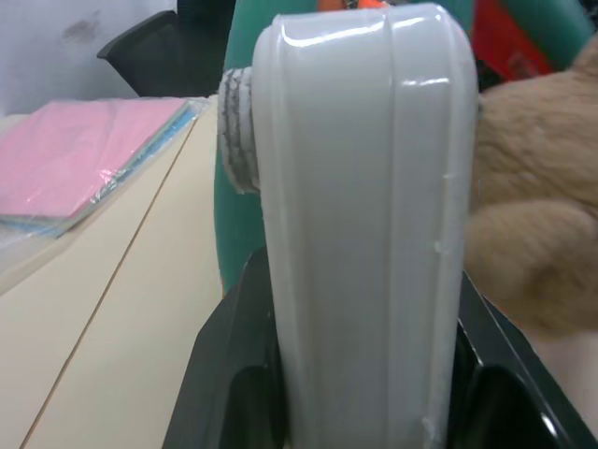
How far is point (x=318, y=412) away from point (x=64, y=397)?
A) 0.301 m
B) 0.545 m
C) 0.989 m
A
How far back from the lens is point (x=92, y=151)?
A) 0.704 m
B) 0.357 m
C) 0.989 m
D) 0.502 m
D
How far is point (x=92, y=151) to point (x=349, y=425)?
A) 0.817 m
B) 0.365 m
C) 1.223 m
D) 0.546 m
D
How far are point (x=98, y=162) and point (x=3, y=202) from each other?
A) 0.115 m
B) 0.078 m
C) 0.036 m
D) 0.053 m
A
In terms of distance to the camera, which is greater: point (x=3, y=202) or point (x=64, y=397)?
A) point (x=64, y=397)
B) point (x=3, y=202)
B
